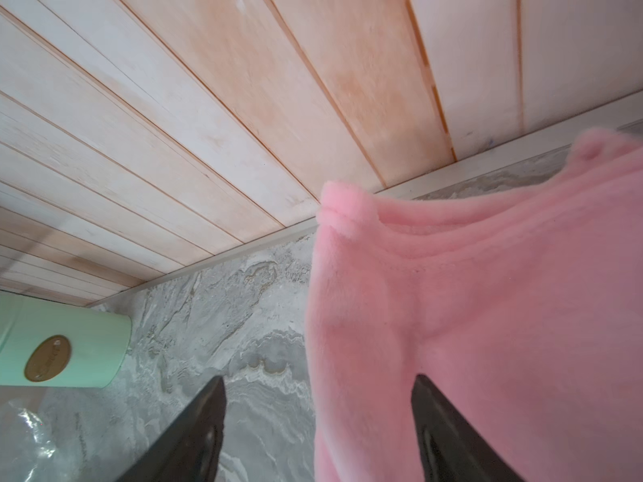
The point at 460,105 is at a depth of 175 mm.
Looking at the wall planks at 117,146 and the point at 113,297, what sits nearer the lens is the wall planks at 117,146.
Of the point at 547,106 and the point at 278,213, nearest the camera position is the point at 547,106.
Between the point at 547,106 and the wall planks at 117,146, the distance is 335 mm.
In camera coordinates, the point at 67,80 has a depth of 192 mm.
